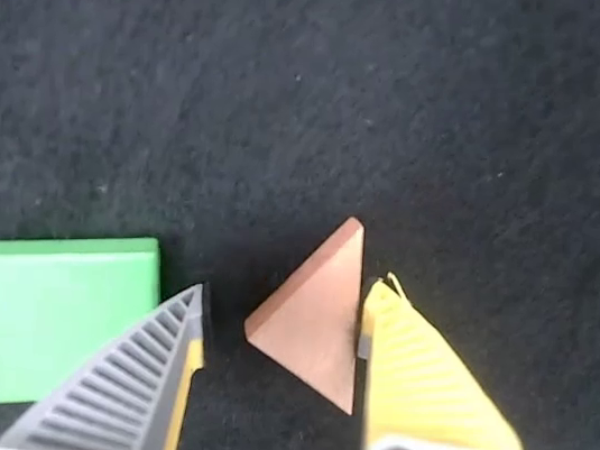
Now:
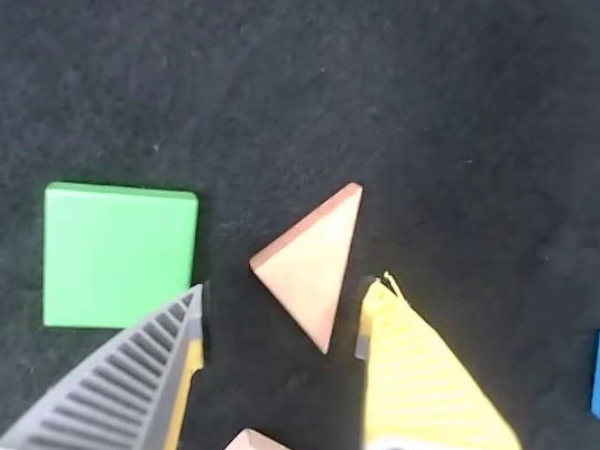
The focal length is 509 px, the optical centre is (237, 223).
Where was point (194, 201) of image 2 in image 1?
[155, 250]
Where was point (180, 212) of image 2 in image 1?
[139, 265]
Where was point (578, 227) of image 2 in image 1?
out of view
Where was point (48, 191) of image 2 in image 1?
out of view
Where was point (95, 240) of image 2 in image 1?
[45, 300]
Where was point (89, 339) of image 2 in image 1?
hidden
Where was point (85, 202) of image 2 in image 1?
[28, 258]
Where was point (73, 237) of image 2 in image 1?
[19, 298]
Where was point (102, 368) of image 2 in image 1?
on the gripper
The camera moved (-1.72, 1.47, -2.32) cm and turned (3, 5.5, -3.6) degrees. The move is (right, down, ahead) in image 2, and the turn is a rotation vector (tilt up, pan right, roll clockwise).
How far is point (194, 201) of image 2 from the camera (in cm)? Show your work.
Same point in image 1: (155, 250)
Lens distortion: small
Corrected for the turn = (155, 250) rotated by (-3, -5.5, 3.6) degrees = (101, 271)
Shift in x = 101 − 194 = -93 px
Pixels from centre = 101 − 237 = -136 px
Depth = (focal length × move right − pixels from centre × move ahead) ÷ shift = (509 × (-1.72) − (-136) × (-2.32)) ÷ (-93) = (-875.48 − 315.52) ÷ (-93) = -1191 ÷ (-93) = 12.8 cm
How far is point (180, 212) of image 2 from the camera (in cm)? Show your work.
Same point in image 1: (139, 265)
Lens distortion: small
Corrected for the turn = (139, 265) rotated by (-3, -5.5, 3.6) degrees = (83, 285)
Shift in x = 83 − 180 = -97 px
Pixels from centre = 83 − 237 = -154 px
Depth = (focal length × move right − pixels from centre × move ahead) ÷ shift = (509 × (-1.72) − (-154) × (-2.32)) ÷ (-97) = (-875.48 − 357.28) ÷ (-97) = -1232.76 ÷ (-97) = 12.7 cm
